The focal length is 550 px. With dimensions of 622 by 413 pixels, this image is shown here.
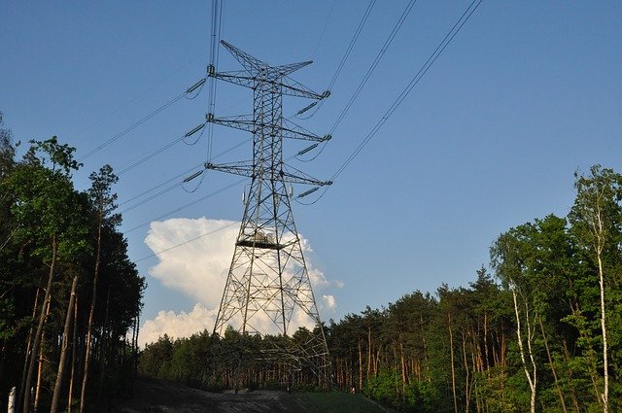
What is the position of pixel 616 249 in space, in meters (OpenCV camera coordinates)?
(21.68, 3.03, 38.72)

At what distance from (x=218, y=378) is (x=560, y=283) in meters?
29.1

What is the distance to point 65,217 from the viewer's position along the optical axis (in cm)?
2766

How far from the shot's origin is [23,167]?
2738 centimetres

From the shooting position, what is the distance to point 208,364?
46812 millimetres

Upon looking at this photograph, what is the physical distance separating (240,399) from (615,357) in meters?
27.7

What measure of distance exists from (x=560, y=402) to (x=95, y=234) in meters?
36.1

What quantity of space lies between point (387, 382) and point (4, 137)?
201 feet

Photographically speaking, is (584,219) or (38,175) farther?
(584,219)

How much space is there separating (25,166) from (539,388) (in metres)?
42.3

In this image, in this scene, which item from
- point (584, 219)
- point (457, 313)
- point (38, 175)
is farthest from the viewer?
point (457, 313)

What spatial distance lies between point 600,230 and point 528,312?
11.3 metres

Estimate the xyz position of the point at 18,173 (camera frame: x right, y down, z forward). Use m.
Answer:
(-13.94, -1.58, 26.05)

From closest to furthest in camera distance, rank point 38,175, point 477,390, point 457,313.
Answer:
point 38,175
point 477,390
point 457,313

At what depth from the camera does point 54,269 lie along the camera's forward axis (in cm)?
2992

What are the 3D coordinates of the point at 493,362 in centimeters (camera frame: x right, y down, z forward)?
(2207, 1895, 6612)

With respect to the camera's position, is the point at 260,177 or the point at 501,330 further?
the point at 501,330

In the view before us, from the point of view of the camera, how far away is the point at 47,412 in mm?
34219

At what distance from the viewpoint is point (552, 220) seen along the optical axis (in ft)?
147

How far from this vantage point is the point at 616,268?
1432 inches

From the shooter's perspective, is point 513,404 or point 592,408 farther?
point 513,404

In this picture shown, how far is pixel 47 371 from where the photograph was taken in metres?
33.9

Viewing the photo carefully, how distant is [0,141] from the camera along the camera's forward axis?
31.1 meters
